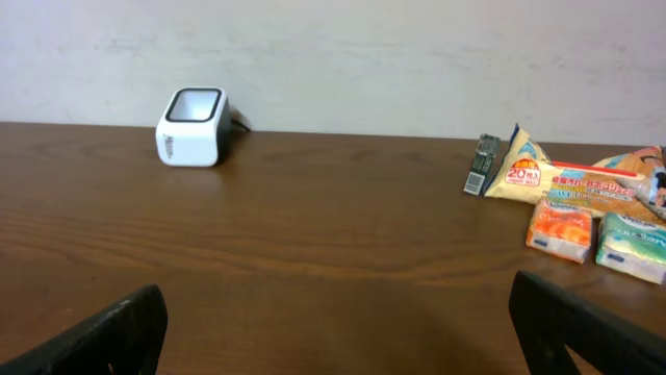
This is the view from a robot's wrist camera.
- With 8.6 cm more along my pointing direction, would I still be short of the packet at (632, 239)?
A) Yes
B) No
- A) Yes
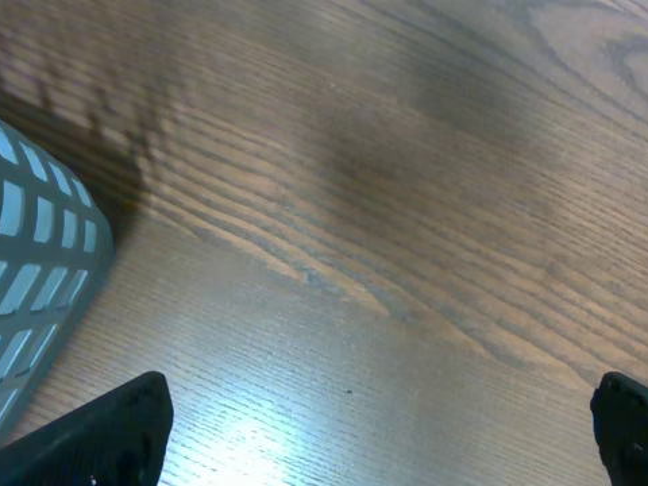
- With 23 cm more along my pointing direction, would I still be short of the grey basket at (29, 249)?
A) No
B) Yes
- A) No
